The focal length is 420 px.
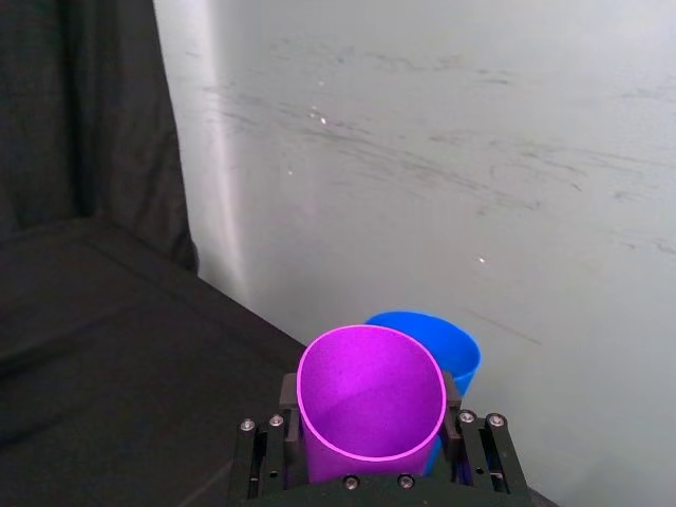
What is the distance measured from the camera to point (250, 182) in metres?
0.909

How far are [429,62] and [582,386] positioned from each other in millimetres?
477

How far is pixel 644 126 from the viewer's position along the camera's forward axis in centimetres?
41.6

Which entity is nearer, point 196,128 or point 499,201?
point 499,201

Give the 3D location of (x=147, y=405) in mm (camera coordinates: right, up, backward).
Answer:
(-180, -143, -391)

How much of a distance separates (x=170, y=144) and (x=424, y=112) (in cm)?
49.3

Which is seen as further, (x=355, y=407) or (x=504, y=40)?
(x=504, y=40)

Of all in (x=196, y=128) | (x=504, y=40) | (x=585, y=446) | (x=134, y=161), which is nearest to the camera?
(x=504, y=40)

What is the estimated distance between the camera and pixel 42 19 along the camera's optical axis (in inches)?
24.29

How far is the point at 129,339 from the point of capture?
1.539ft

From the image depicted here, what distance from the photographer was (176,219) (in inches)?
33.06

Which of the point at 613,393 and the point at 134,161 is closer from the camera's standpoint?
the point at 613,393

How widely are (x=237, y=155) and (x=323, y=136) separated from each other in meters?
0.275

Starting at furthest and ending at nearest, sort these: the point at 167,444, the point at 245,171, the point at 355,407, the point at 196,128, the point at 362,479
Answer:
1. the point at 196,128
2. the point at 245,171
3. the point at 167,444
4. the point at 355,407
5. the point at 362,479

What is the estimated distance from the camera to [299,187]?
2.637 feet

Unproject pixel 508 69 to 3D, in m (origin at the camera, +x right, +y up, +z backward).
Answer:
(0.201, 0.217, -0.484)

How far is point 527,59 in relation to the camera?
467 millimetres

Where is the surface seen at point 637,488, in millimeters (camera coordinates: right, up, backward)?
(400, -313, -551)

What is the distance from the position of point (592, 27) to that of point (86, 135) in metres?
0.782

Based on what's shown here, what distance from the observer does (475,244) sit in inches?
23.18

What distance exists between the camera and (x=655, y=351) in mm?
478

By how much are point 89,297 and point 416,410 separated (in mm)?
513

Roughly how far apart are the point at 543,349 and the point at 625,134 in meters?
0.294
